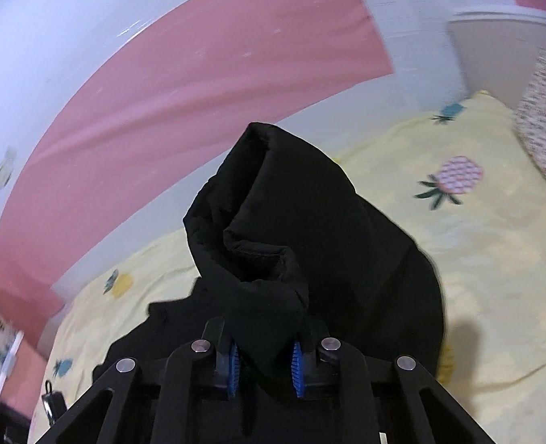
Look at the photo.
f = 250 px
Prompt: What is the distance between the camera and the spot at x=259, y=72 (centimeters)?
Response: 55.0 cm.

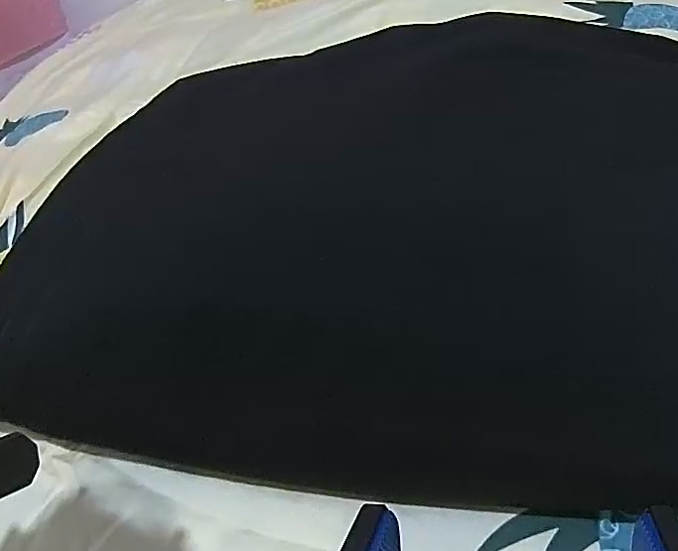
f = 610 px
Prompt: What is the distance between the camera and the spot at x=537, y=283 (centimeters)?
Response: 25.9 cm.

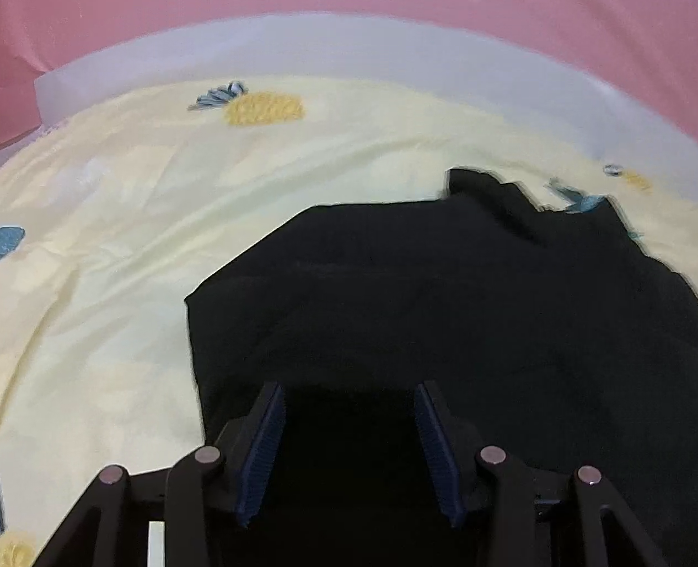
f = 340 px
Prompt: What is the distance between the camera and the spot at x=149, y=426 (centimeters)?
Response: 14.4 cm.

